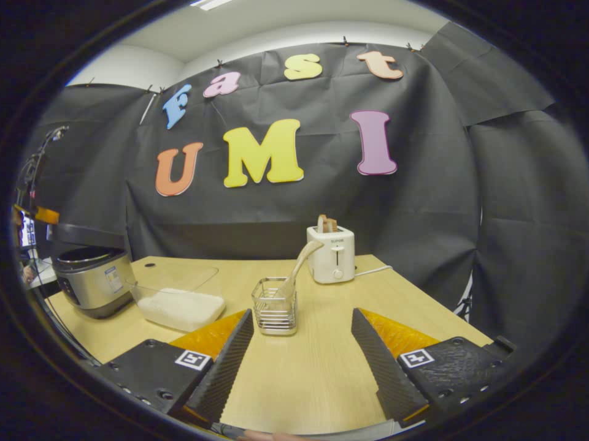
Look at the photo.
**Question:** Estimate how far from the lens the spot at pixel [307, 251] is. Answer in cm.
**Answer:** 40 cm.

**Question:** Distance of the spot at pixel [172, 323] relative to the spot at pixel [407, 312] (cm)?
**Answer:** 51 cm.

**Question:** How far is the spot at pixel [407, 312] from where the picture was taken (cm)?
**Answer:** 34 cm.

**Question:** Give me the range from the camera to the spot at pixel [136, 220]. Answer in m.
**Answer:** 0.89 m.

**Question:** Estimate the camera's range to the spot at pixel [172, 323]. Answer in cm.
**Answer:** 29 cm.

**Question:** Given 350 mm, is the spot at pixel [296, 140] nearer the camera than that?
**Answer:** Nope.

